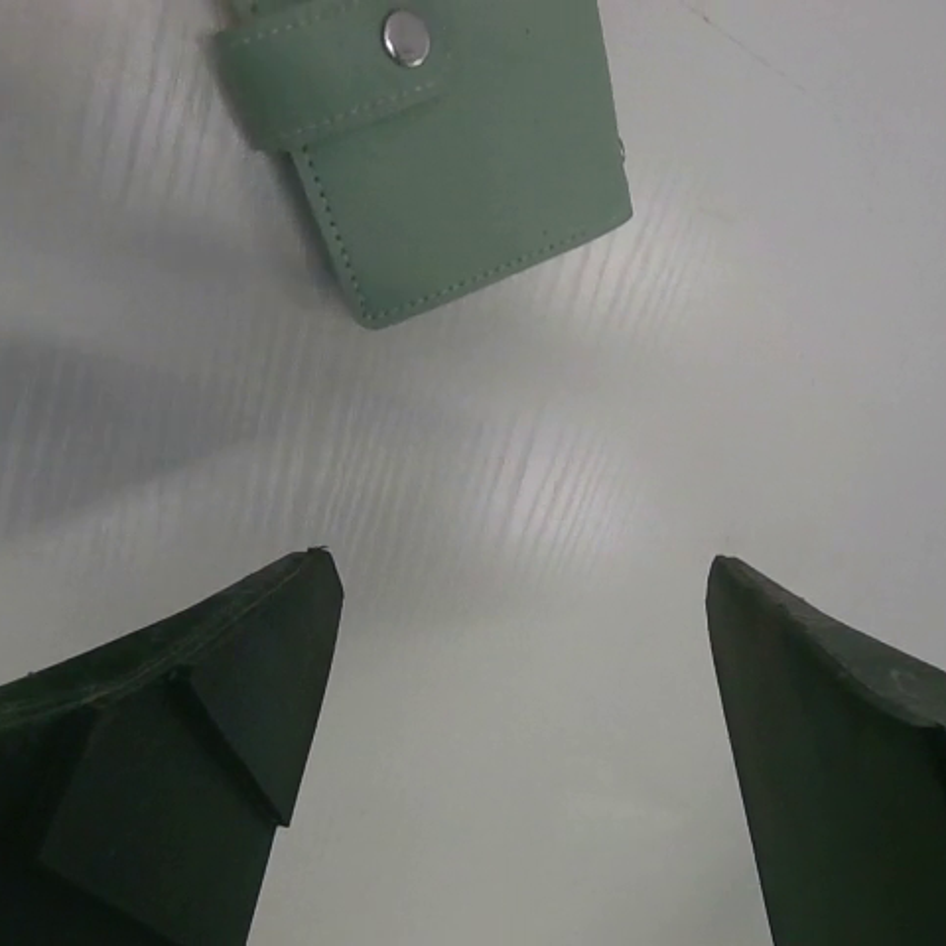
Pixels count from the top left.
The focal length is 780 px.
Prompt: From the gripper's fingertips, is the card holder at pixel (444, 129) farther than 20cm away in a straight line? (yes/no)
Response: no

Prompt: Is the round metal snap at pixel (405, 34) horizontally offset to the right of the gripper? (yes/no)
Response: no

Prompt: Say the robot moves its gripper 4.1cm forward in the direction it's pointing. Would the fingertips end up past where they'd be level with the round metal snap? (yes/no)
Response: no

